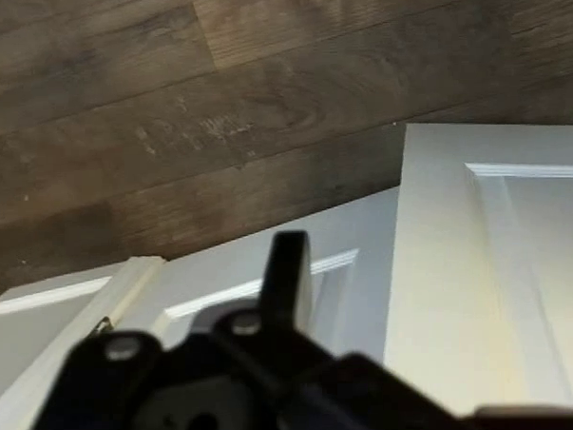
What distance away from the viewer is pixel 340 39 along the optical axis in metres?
1.07

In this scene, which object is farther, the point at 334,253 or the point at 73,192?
the point at 73,192

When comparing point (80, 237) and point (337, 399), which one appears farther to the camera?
point (80, 237)

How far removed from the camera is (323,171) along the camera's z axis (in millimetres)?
1155

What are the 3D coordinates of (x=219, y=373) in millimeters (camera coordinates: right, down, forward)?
(-10, 25, 113)

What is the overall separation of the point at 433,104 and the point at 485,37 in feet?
0.42

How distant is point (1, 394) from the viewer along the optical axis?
924mm

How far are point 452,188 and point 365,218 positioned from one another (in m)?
0.23

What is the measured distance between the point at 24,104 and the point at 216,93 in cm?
32.5

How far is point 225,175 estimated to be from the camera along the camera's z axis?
1190 mm

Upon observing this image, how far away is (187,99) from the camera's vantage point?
1154 mm

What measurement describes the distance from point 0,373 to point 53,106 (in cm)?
44.0

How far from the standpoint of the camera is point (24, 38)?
1.17 m

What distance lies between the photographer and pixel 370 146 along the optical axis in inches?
44.27

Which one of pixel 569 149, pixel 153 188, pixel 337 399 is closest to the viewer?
pixel 337 399

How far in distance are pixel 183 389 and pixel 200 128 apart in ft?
3.53

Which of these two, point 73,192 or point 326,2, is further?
point 73,192

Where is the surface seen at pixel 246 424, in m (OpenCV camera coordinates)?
(-0.006, 0.035, 0.119)

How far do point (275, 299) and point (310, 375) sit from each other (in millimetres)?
32

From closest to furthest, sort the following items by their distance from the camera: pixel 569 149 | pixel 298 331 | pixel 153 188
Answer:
pixel 298 331 → pixel 569 149 → pixel 153 188

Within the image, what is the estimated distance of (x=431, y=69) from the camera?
1063mm

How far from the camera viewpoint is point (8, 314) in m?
1.26

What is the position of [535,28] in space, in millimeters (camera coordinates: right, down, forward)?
(376, -283, 1012)
